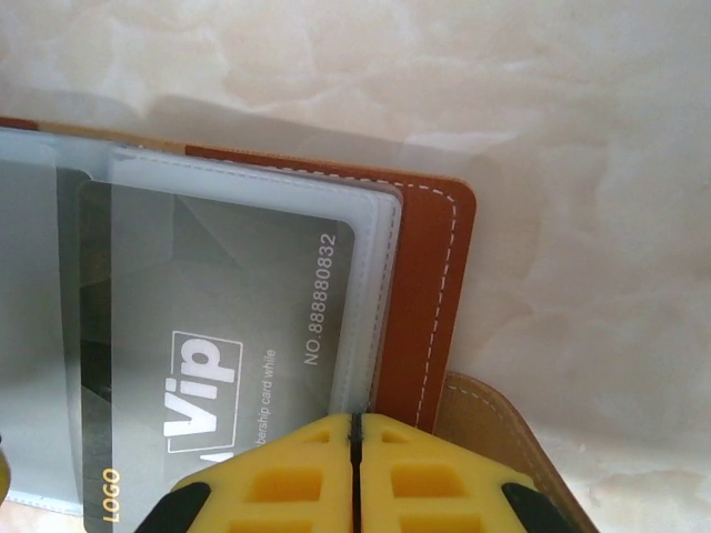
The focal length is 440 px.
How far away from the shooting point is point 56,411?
0.333 feet

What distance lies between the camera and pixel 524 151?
8.2cm

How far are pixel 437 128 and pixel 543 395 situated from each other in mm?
60

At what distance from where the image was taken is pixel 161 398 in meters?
0.10

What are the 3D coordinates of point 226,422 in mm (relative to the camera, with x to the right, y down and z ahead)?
(-28, 33, 95)

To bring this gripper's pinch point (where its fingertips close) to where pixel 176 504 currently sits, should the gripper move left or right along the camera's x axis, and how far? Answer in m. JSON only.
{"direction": "left", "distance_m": 0.025}

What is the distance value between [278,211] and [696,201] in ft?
0.25

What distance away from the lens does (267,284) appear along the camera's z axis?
8.6 cm

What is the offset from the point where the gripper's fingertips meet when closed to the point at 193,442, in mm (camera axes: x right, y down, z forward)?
(-37, 3, 3)

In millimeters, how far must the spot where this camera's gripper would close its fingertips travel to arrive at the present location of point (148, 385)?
47

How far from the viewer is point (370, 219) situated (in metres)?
0.08

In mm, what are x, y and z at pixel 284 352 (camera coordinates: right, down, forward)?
(-14, 17, 89)

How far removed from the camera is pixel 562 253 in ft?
0.28

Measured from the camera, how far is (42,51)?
0.10m

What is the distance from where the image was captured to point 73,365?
9.7 cm

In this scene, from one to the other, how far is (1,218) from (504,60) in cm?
10.9

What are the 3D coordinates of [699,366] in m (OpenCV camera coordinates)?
(0.067, 0.019, 0.084)

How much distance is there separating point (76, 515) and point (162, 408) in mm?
46

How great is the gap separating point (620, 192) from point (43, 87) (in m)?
0.13

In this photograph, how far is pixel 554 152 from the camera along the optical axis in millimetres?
81

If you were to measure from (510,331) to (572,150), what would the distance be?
0.122 feet
